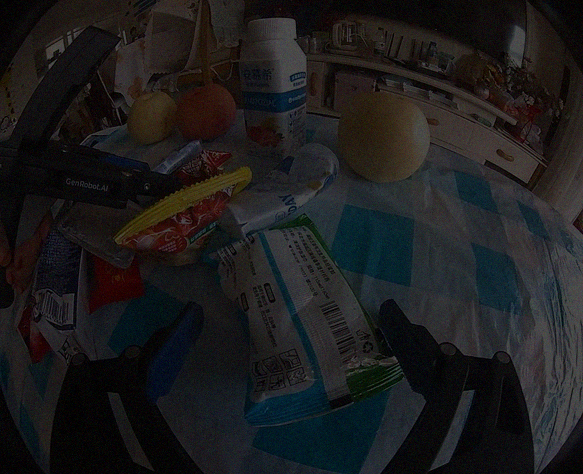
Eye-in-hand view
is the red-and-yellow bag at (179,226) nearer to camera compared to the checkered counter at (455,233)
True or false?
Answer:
true
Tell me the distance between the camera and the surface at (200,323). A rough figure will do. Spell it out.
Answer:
ten centimetres
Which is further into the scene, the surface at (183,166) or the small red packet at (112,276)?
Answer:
the surface at (183,166)
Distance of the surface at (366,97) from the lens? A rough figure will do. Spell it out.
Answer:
fourteen centimetres
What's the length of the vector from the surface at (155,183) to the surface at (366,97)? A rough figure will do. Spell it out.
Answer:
seventeen centimetres
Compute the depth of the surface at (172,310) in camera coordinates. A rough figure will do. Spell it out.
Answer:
twelve centimetres
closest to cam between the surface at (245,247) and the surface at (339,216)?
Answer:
the surface at (245,247)
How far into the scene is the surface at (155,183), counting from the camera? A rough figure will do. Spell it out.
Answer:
thirteen centimetres
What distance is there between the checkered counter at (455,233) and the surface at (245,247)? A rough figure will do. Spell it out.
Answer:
sixteen centimetres
